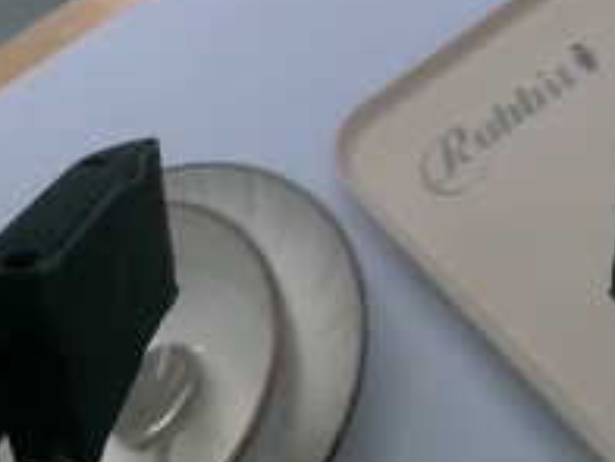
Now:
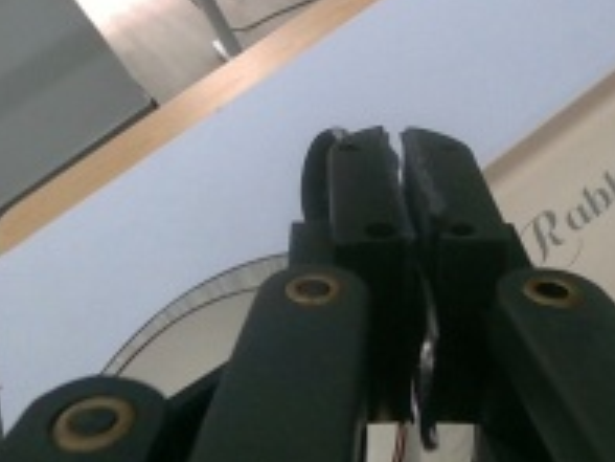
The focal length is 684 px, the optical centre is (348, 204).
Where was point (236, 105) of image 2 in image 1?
[148, 3]
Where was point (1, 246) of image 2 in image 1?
out of view
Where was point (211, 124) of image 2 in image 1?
[120, 22]
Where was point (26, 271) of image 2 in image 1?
out of view
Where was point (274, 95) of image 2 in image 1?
out of view
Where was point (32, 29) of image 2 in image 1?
out of view
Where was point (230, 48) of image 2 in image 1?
out of view
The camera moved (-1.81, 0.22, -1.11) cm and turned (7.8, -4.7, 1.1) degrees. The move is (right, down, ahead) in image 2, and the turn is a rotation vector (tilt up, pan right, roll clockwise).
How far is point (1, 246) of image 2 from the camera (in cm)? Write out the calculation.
In image 1: out of view, so can't triangulate
Estimated depth ≈ 53.2 cm
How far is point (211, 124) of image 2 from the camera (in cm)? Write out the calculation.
In image 1: (120, 22)
Lens distortion: small
With the camera's turn undone = (120, 22) rotated by (-7.8, 4.7, -1.1) degrees = (183, 125)
Parallax in x = 183 - 211 = -28 px
Pixels from centre = 183 - 348 = -165 px
Depth = (focal length · move right - pixels from centre · move ahead) / parallax = (684 · (-1.81) - (-165) · (-1.11)) / (-28) = (-1238.04 - 183.15) / (-28) = -1421.19 / (-28) = 50.8 cm
